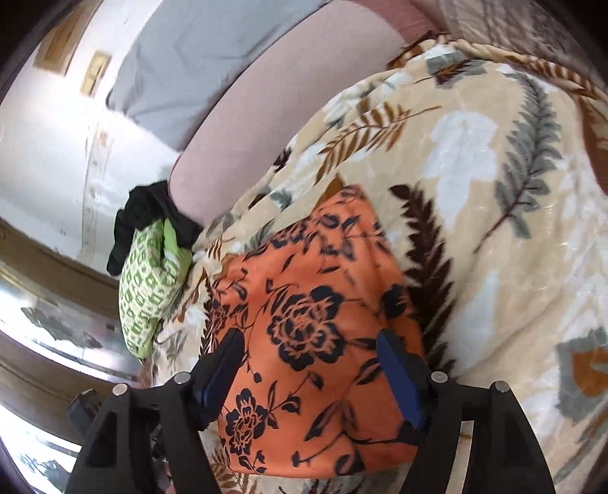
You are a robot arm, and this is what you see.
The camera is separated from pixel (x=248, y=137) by 39 centimeters.
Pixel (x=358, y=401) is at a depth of 12 centimeters.
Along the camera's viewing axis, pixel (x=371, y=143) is 26 centimeters out.
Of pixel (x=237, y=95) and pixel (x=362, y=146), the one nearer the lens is pixel (x=362, y=146).
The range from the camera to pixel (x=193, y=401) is 7 centimeters.
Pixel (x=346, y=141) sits 30 centimeters from the camera.
